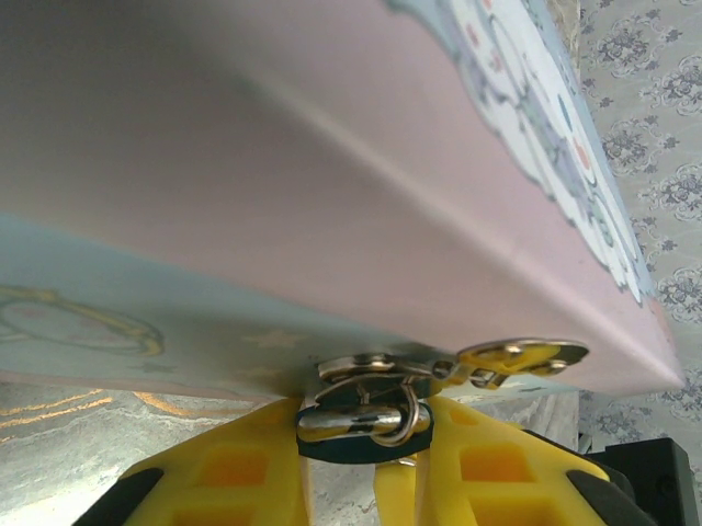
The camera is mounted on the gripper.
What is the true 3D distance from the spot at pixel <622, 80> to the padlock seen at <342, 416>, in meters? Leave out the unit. 0.561
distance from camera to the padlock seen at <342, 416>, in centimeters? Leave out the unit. 7.2
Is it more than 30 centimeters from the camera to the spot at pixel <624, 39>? Yes
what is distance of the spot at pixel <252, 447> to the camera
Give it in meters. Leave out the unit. 0.071
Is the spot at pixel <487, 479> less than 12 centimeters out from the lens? Yes
